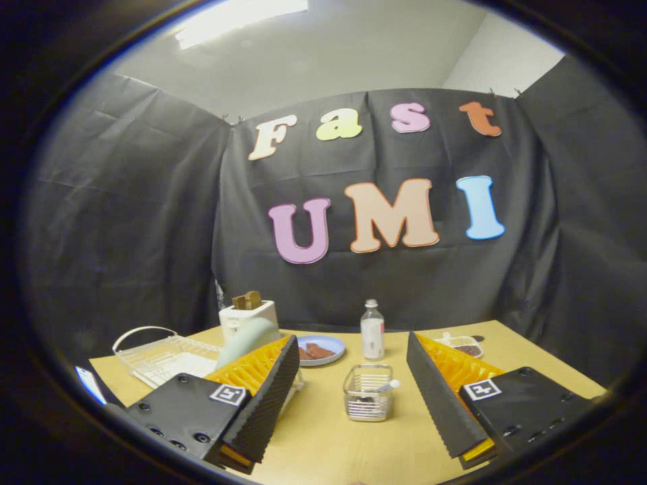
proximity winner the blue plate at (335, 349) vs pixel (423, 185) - the blue plate at (335, 349)
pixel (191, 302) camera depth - 901 mm
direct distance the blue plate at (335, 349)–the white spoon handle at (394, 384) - 396 mm
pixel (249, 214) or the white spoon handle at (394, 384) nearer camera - the white spoon handle at (394, 384)
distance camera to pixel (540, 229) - 570 mm
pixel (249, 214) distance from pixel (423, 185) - 849 mm
